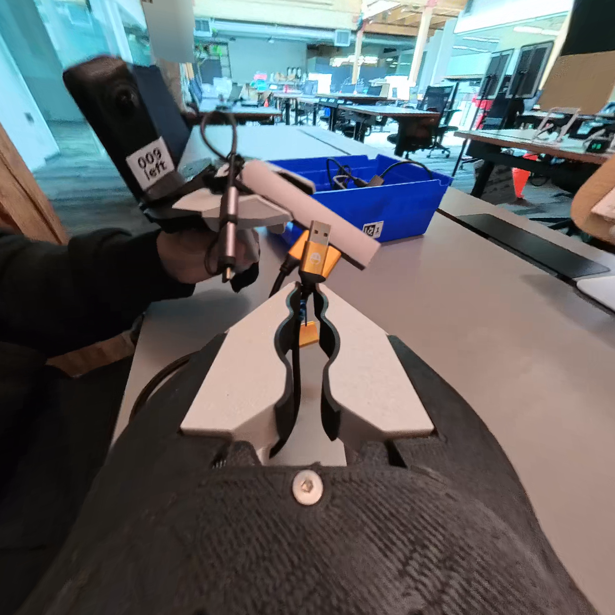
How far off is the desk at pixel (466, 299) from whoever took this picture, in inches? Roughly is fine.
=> ~14in
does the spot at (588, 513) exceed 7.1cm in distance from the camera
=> yes
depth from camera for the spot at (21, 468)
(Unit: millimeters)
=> ~220mm
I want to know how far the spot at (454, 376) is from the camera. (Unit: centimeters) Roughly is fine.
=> ~25cm
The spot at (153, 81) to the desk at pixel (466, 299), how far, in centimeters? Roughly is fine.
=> ~142cm
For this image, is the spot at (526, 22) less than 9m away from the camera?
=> yes
